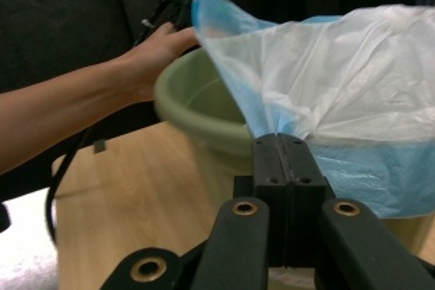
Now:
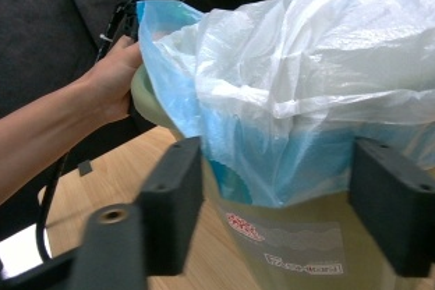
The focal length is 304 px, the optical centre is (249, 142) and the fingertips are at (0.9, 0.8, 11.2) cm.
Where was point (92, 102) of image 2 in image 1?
[130, 79]
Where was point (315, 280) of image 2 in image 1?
out of view
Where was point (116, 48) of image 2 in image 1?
[158, 33]
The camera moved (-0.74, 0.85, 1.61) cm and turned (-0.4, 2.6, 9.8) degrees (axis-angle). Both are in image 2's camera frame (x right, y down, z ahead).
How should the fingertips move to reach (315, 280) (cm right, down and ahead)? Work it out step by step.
In image 1: out of view, so can't triangulate
Depth by eye ≈ 17.8 cm
Right of the camera = (x - centre x) × depth / focal length = (315 - 249) × 17.8 / 304 = 3.9 cm
Down from the camera = (y - centre y) × depth / focal length = (280 - 142) × 17.8 / 304 = 8.1 cm
From the fingertips = (right, down, depth) - fingertips = (3.9, 8.1, 17.8) - (0.9, 0.8, 11.2) = (3.0, 7.3, 6.6) cm
Between the fingers? no
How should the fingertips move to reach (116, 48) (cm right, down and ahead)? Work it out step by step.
In image 1: (158, 33)
Lens distortion: small
Corrected for the turn = (158, 33) rotated by (0.4, -2.6, -9.8) degrees = (125, 47)
Parallax in x = 125 - 116 = 9 px, too small to triangulate
Depth by eye ≈ 31.2 cm
Right of the camera ≈ -13.8 cm
Down from the camera ≈ -9.8 cm
From the fingertips = (right, down, depth) - fingertips = (-13.8, -9.8, 31.2) - (0.9, 0.8, 11.2) = (-14.7, -10.6, 20.0) cm
Between the fingers? no
